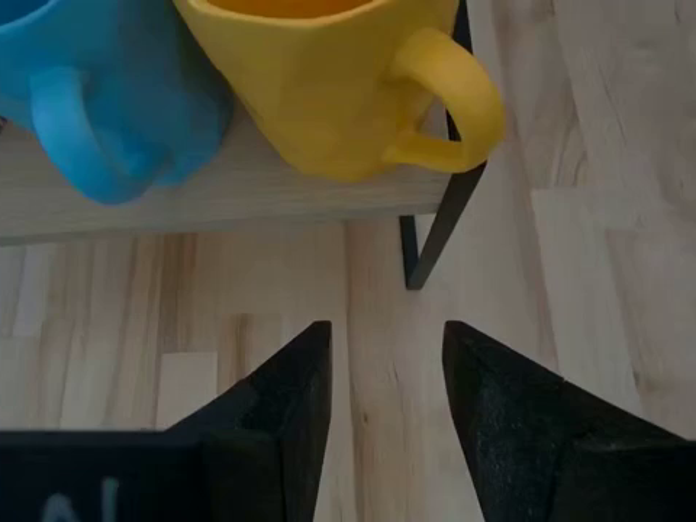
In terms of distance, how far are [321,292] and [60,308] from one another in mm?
200

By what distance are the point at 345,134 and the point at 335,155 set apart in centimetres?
1.8

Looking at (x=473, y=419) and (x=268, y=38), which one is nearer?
(x=473, y=419)

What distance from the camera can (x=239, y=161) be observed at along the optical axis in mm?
209

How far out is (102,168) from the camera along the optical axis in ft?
0.44

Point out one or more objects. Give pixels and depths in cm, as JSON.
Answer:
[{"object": "orange mug", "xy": [322, 79], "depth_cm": 12.5}]

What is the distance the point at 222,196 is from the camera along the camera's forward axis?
8.05 inches

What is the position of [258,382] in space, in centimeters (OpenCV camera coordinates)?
(-1.4, 1.9, 7.4)

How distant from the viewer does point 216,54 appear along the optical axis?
0.427 ft

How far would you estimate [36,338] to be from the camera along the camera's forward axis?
0.35 metres

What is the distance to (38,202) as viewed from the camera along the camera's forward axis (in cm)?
21.3

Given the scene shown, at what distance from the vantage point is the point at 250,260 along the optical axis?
1.162 ft

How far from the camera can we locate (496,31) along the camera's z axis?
1.300ft

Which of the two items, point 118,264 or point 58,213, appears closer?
point 58,213

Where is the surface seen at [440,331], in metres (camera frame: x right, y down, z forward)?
(0.064, 0.049, 0.325)

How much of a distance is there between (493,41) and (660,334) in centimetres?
26.3

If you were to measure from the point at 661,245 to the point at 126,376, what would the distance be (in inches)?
15.46
